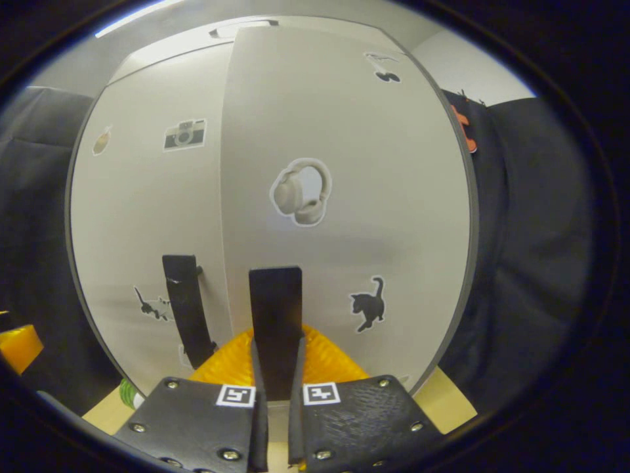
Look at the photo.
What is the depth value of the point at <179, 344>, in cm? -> Roughly 18.3 cm
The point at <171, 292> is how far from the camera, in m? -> Roughly 0.138 m
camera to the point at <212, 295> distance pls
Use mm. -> Roughly 180 mm
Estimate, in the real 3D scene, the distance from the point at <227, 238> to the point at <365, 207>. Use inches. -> Roughly 5.0 in
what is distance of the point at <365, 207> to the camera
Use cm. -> Roughly 18.8 cm
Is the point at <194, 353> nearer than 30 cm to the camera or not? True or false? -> True
